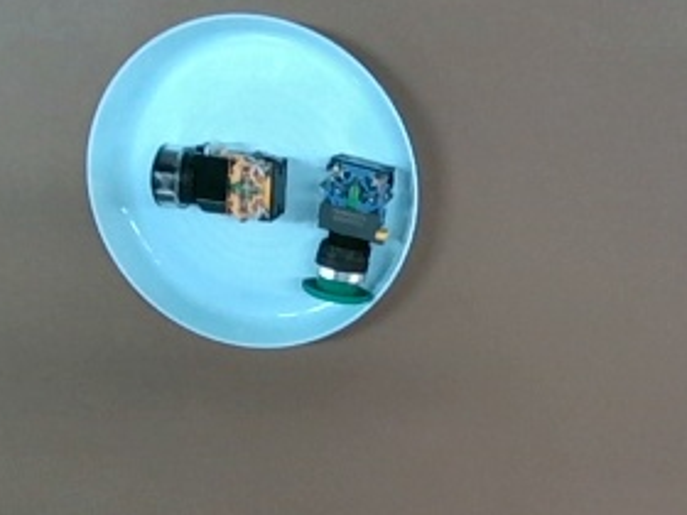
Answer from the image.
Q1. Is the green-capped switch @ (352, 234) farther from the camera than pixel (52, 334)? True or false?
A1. False

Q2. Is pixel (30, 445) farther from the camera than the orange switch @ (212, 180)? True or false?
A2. True

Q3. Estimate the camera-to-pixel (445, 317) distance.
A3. 0.55 meters

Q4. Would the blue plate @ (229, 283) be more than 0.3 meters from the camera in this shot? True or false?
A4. True

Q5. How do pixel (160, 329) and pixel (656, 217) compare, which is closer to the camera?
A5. Pixel (656, 217)

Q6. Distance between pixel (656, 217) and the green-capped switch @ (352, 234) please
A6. 0.17 meters

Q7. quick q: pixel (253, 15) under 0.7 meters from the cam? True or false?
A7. True

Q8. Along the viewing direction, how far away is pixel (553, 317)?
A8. 0.54 meters

